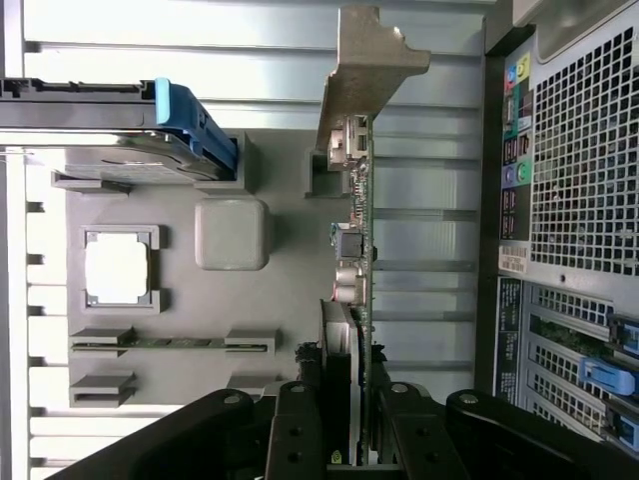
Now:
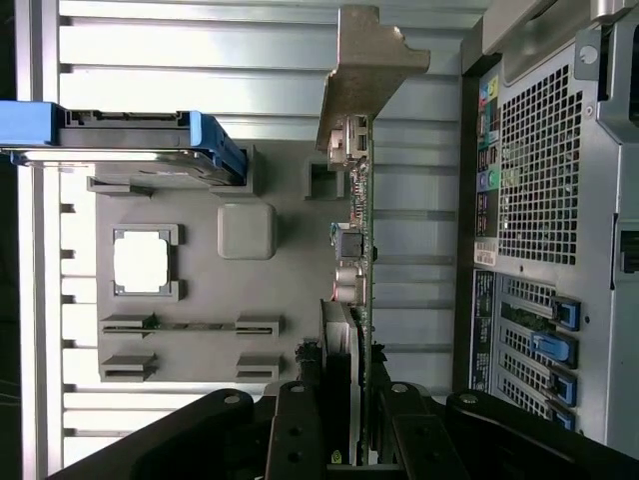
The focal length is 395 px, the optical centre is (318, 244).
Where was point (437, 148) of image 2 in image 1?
[455, 139]
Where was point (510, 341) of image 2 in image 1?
[542, 360]
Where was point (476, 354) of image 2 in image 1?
[501, 373]
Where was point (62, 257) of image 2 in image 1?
[28, 263]
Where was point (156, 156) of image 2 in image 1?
[117, 139]
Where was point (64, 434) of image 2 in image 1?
[31, 464]
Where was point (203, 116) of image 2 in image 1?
[172, 87]
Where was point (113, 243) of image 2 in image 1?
[84, 247]
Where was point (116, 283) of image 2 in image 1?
[88, 293]
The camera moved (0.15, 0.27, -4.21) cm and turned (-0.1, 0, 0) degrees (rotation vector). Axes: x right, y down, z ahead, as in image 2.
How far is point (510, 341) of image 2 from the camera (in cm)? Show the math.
In image 1: (542, 360)
Lens distortion: small
With the camera's turn undone = (542, 360) rotated by (0.1, 0, 0) degrees = (542, 359)
Disparity in x = 542 - 510 = 32 px
Pixels from centre = 542 - 318 = 224 px
Depth = (focal length * move right - pixels from centre * move ahead) / disparity = (395 * 0.15 - 224 * (-4.21)) / 32 = (59.25 - (-943.04)) / 32 = 1002.29 / 32 = 31.3 cm
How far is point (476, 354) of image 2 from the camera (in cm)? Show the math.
In image 1: (501, 373)
Lens distortion: small
With the camera's turn undone = (501, 373) rotated by (0.1, 0, 0) degrees = (501, 372)
Disparity in x = 501 - 476 = 25 px
Pixels from centre = 501 - 318 = 183 px
Depth = (focal length * move right - pixels from centre * move ahead) / disparity = (395 * 0.15 - 183 * (-4.21)) / 25 = (59.25 - (-770.43)) / 25 = 829.68 / 25 = 33.2 cm
